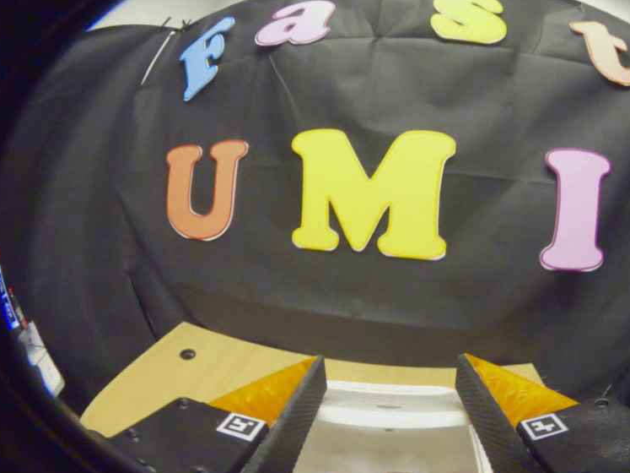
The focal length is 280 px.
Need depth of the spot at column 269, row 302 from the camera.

The depth is 68.5 cm.

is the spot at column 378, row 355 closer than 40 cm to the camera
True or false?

false

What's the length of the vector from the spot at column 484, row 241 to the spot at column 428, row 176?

About 19.1 cm, straight-line.

